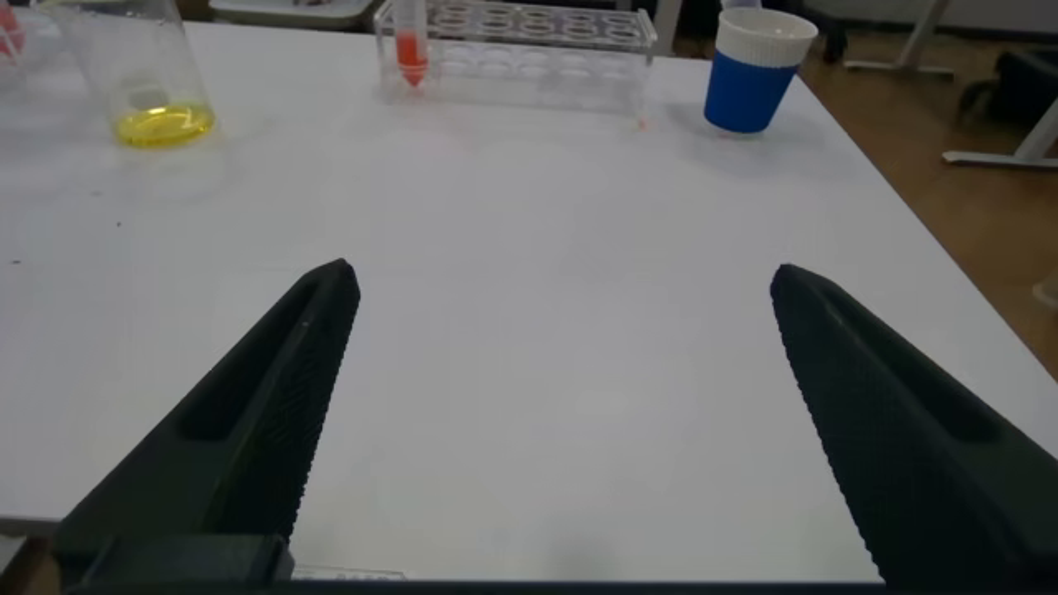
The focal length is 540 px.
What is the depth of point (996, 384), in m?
0.298
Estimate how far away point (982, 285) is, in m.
1.511
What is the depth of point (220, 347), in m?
0.283
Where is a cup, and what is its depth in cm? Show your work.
Location: (766, 35)
Edges: (713, 64), (791, 77)
Span in pixels = sqrt((791 - 713)**2 + (77 - 64)**2) = 79 px
True span ~ 6.4 cm
Depth = focal length * true span / span in pixels = 540 * 6.4 / 79 = 43.7 cm
